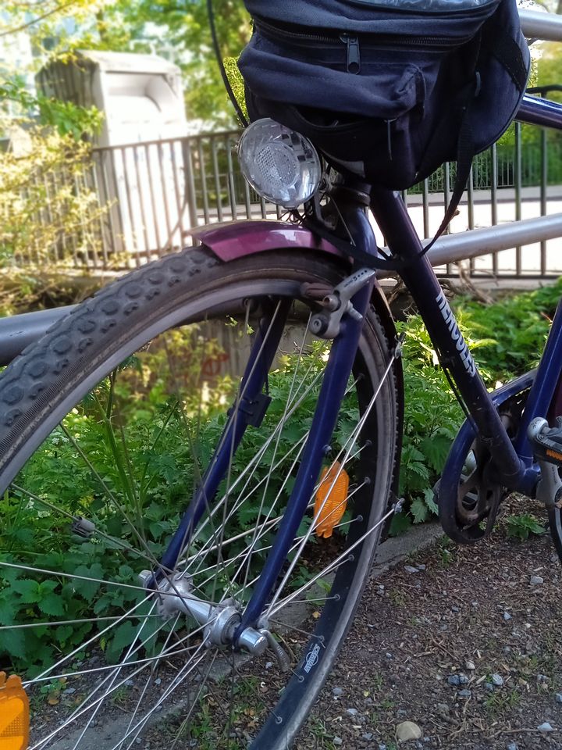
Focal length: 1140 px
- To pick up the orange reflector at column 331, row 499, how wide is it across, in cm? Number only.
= 3.5
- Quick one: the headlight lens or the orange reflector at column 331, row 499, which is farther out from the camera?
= orange reflector
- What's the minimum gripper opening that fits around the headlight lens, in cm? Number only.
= 8.7
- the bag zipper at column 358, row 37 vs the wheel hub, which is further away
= wheel hub
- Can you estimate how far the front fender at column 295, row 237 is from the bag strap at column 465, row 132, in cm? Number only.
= 18.8
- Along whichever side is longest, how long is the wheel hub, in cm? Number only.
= 14.6
